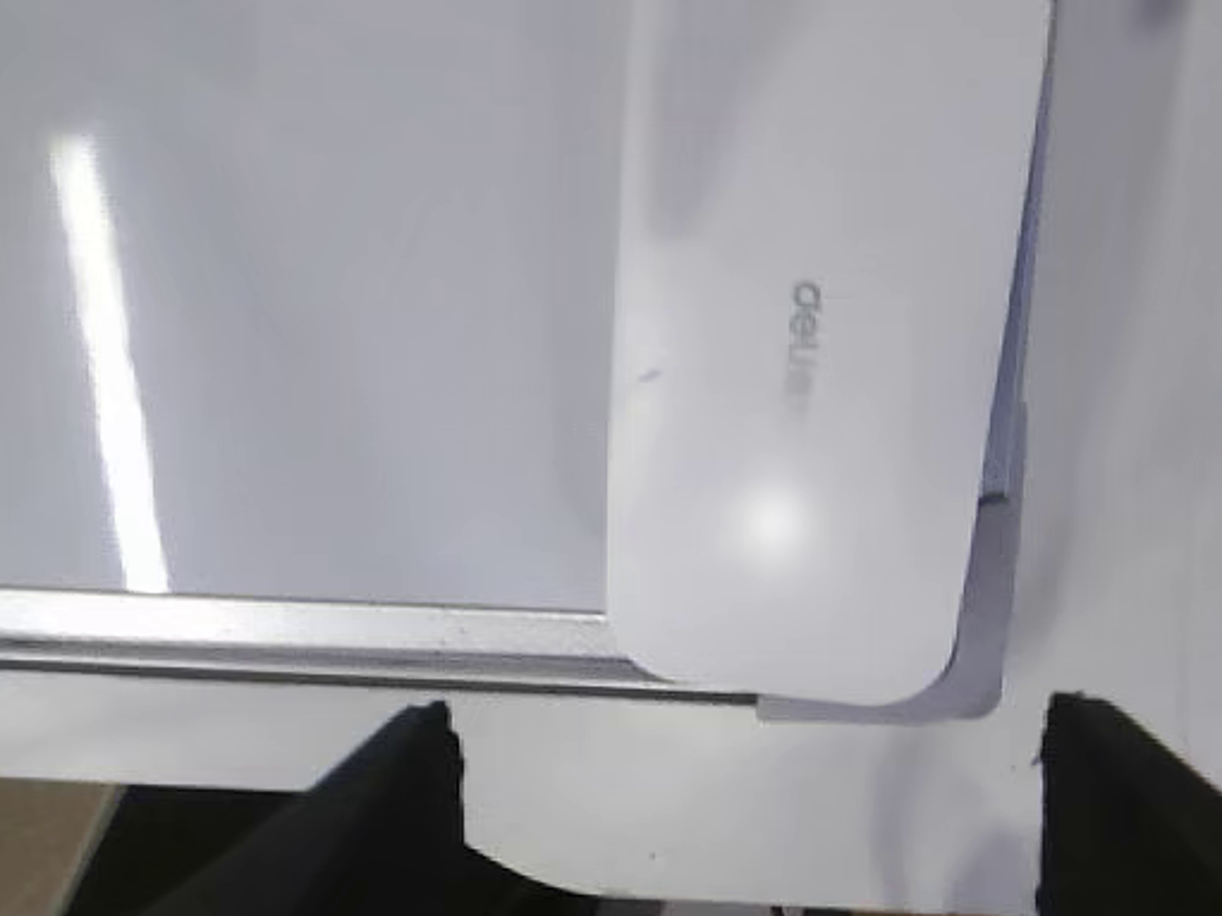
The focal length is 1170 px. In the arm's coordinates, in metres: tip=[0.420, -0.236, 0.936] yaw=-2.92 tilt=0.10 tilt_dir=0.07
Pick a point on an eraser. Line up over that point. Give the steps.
Eraser: pixel (809, 333)
Where the gripper would land: (783, 499)
Gap right in the image: about 0.004 m
Gap up in the image: about 0.027 m
Image right, in the arm's axes = (cos(yaw), sin(yaw)) = (cos(-2.92), sin(-2.92)) = (-0.976, -0.220)
Image up, in the arm's axes = (-sin(yaw), cos(yaw)) = (0.220, -0.976)
Move = gap right * image right + gap up * image up = 0.004 * (-0.976, -0.220) + 0.027 * (0.220, -0.976) = (0.002, -0.027) m
Goal = tip + move = (0.420, -0.236) + (0.002, -0.027) = (0.422, -0.263) m
Distance to move = sqrt(0.002^2 + (-0.027)^2) = 0.027 m
Already lined up (within 0.02 m)? 0.027 >= 0.02, so no
